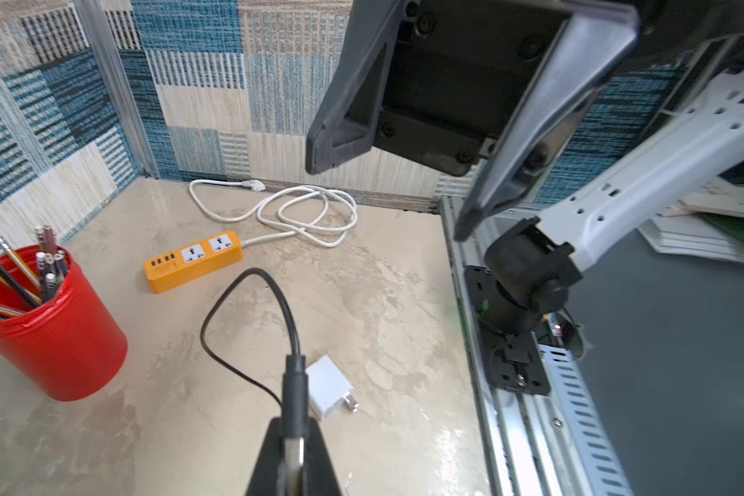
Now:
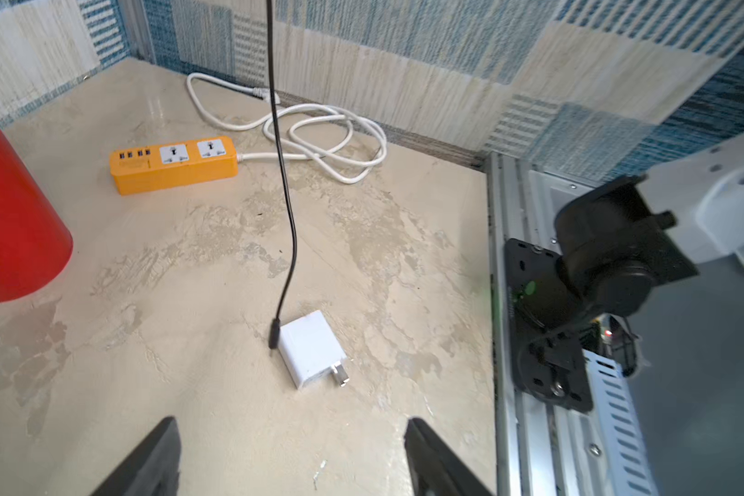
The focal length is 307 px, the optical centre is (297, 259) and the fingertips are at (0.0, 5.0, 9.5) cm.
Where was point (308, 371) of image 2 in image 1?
[325, 404]
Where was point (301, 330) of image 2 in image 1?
[315, 373]
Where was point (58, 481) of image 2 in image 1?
out of view
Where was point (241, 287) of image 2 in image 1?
[263, 348]
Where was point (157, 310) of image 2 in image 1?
[202, 380]
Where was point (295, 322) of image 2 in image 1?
[310, 368]
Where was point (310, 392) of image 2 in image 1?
[331, 420]
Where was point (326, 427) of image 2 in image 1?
[348, 446]
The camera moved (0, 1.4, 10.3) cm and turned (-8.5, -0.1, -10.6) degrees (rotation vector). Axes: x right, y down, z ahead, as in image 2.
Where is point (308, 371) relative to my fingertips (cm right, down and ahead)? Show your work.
Same point in image 1: (325, 404)
Lens distortion: small, but non-square pixels can throw off triangulation
Estimated depth ≈ 26.9 cm
Right of the camera ≈ 1.0 cm
Down from the camera ≈ 9.1 cm
From the fingertips = (right, down, depth) − fingertips = (1.0, 9.1, 26.9) − (0.0, 5.0, 9.5) = (1.0, 4.1, 17.4) cm
Between the fingers? no
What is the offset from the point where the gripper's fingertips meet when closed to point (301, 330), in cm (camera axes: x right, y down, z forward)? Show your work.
Same point in image 1: (315, 373)
Lens distortion: small
With the camera's turn undone = (315, 373) rotated by (8.5, 0.1, 10.6) degrees = (298, 325)
Shift in y = 325 − 330 = -5 px, too small to triangulate
Estimated depth ≈ 28.9 cm
Right of the camera ≈ 0.4 cm
Down from the camera ≈ 6.2 cm
From the fingertips = (right, down, depth) − fingertips = (0.4, 6.2, 28.9) − (0.0, 5.0, 9.5) = (0.4, 1.2, 19.4) cm
Between the fingers? no
